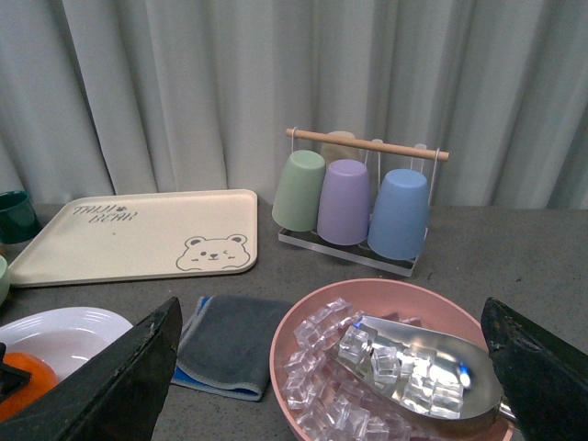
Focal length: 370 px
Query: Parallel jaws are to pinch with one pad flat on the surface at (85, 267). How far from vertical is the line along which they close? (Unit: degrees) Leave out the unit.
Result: 0
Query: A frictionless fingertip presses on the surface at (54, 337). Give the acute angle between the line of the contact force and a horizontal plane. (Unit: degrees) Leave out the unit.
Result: 54
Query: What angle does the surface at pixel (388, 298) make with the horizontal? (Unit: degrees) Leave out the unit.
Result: 73
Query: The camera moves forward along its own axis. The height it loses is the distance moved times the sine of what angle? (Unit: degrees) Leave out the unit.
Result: 30
